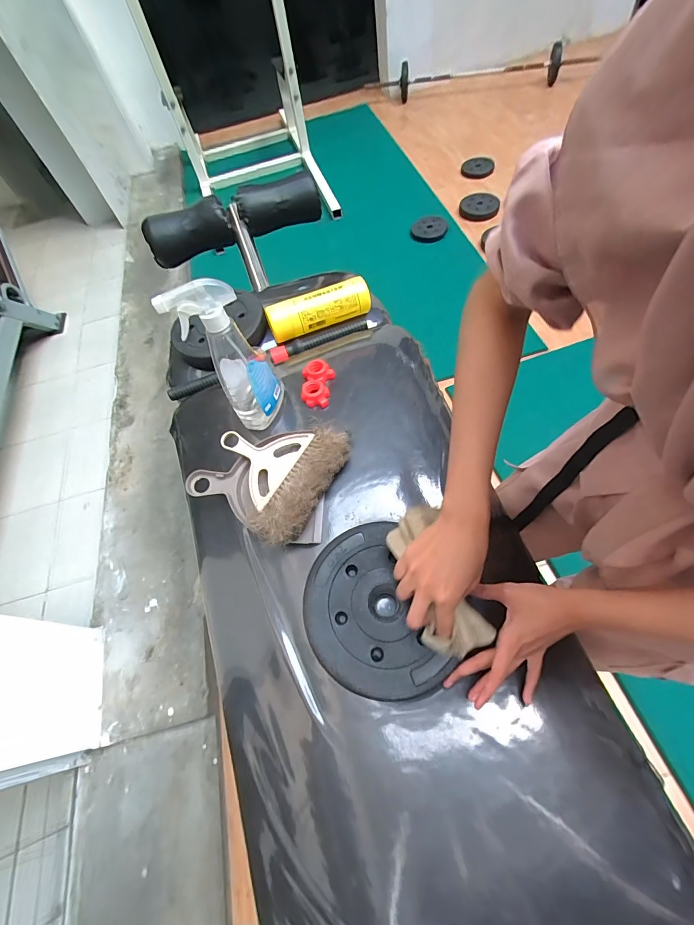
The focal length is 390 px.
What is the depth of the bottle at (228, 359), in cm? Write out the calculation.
Opposite edges: (168, 291), (271, 424)
Real size ~ 23.1 cm
Apparent size = sqrt((271 - 168)**2 + (424 - 291)**2) = 168 px
Distance = focal length * real size / apparent size = 390 * 23.1 / 168 = 53.6 cm
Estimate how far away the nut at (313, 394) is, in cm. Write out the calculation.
Opposite edges: (315, 379), (315, 408)
Real size ~ 4.5 cm
Apparent size = 408 - 379 = 29 px
Distance = focal length * real size / apparent size = 390 * 4.5 / 29 = 60.5 cm
